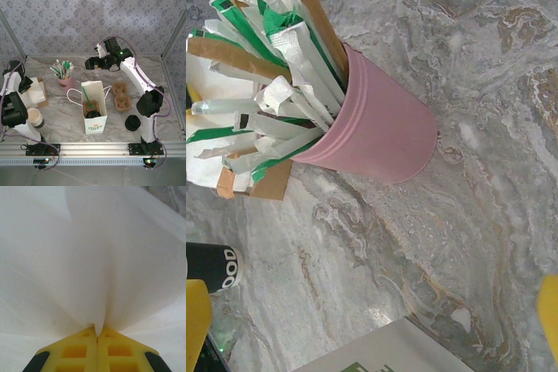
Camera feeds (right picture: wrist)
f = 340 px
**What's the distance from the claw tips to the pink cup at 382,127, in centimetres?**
20.0

